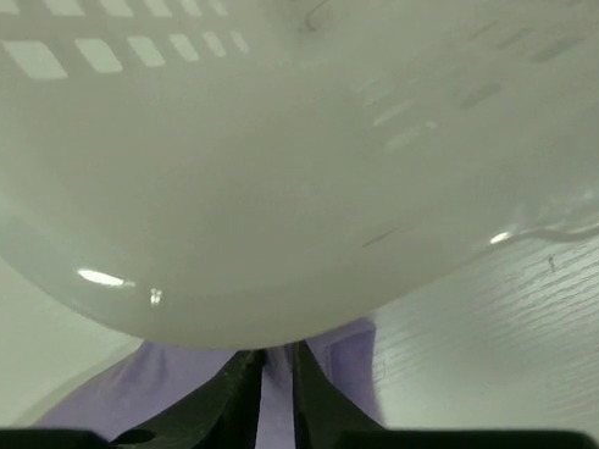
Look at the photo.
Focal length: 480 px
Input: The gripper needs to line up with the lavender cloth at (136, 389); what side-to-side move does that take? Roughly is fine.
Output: 2 inches to the left
